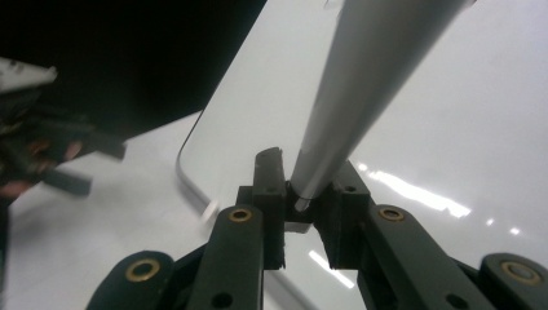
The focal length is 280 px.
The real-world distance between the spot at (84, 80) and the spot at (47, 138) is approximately 9.2 inches.
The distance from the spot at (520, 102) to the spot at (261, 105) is 8.1 inches.
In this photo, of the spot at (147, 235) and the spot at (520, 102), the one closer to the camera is the spot at (520, 102).
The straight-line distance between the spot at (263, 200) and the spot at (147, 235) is 10.9 inches.
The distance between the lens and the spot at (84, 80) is 18.8 inches.
